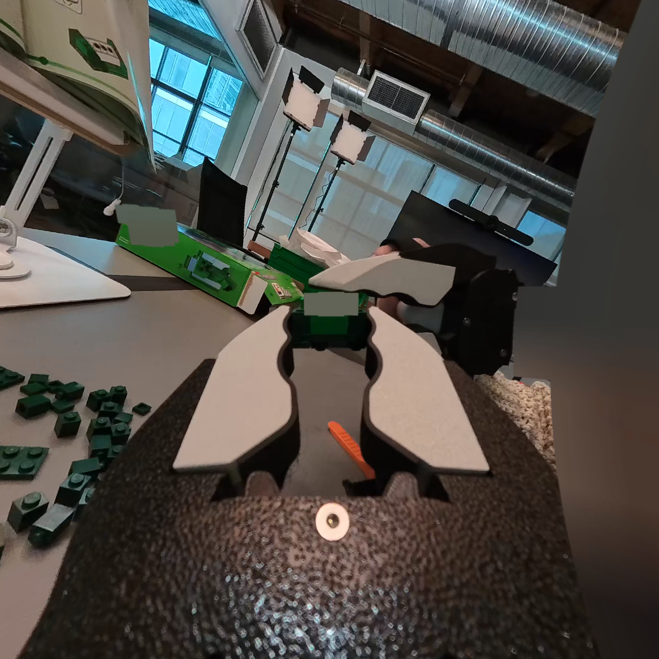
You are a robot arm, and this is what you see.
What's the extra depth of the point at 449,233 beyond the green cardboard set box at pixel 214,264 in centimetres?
239.7
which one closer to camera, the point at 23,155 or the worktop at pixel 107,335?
worktop at pixel 107,335
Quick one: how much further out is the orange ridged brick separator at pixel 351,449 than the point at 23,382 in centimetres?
8.7
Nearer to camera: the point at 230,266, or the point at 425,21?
point at 230,266
